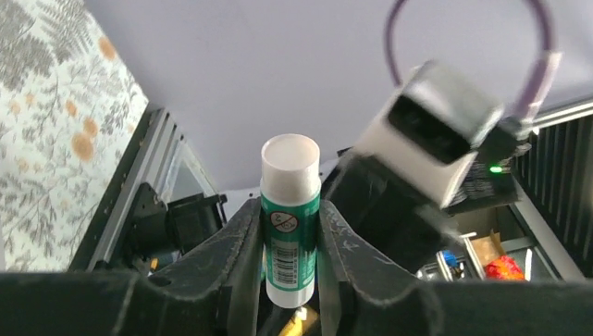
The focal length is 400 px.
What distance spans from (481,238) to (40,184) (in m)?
4.566

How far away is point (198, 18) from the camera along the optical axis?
70.2 centimetres

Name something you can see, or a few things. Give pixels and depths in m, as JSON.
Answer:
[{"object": "glue stick", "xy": [290, 227], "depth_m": 0.129}]

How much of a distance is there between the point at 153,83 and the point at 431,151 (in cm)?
68.8

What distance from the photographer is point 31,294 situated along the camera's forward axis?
3.3 cm

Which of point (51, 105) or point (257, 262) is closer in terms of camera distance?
point (257, 262)

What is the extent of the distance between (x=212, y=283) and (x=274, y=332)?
0.414 ft

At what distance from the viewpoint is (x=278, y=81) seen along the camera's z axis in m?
0.790

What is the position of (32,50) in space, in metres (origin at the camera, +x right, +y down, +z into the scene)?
(-0.339, -0.151, 0.501)

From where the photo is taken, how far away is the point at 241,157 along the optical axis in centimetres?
90.8

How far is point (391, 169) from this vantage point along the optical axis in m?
0.211

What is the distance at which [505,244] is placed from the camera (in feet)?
14.640

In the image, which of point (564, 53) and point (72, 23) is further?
point (564, 53)

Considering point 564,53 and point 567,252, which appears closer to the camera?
point 564,53

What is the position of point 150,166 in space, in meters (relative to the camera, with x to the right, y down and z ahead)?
(-0.255, -0.004, 0.691)

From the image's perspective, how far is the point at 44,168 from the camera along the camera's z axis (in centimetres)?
46.8

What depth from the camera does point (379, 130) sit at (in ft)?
0.692

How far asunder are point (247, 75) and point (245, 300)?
0.721 metres
